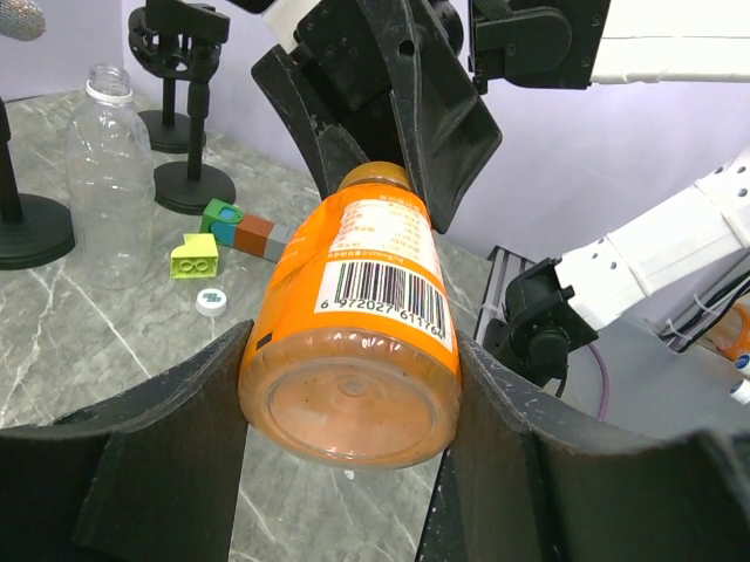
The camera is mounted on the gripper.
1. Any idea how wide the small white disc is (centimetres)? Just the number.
3.1
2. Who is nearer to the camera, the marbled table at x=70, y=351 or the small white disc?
marbled table
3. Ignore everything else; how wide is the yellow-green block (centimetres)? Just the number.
4.7
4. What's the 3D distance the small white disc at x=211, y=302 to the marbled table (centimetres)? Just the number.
12.8
